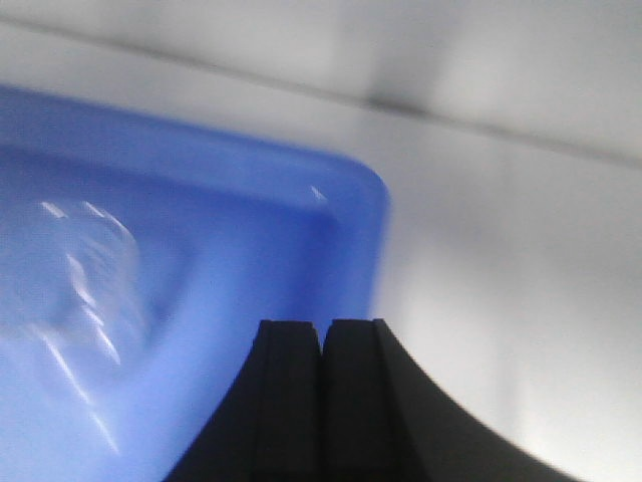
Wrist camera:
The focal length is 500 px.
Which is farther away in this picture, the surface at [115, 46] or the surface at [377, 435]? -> surface at [115, 46]
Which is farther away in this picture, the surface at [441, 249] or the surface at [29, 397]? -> surface at [441, 249]
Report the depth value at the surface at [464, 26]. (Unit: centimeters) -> 35.1
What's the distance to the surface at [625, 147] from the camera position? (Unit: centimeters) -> 39.0
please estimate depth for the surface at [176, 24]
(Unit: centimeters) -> 39.7
